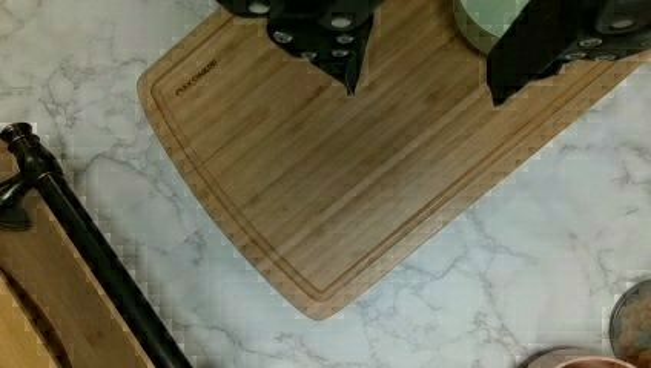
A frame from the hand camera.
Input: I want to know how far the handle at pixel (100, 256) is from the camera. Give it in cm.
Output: 36.4cm.
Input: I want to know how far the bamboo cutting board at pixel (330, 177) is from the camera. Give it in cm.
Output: 43.1cm.
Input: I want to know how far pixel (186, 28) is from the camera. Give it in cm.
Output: 47.6cm.
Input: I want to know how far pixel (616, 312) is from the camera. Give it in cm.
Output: 40.7cm.
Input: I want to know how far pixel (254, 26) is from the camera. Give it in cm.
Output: 46.3cm.
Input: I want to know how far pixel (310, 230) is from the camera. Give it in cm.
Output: 42.5cm.
